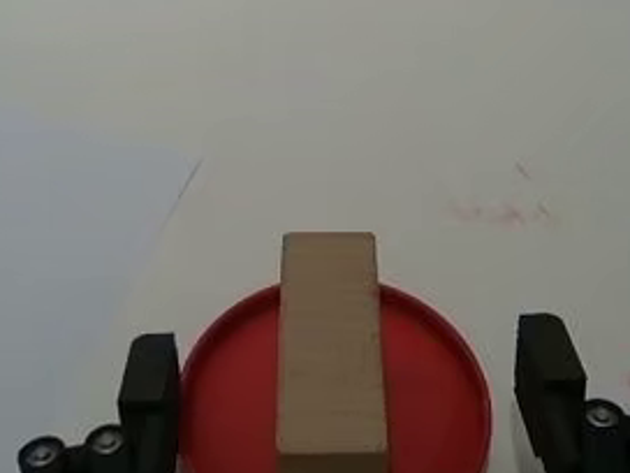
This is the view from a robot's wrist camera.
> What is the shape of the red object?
The red object is round.
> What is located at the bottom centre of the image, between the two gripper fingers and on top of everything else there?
It is a brown rectangular block that appears to be made of wood.
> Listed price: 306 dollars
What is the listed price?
306 dollars
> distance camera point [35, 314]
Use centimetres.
21.3 cm.
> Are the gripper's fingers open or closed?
The gripper's fingers are open.
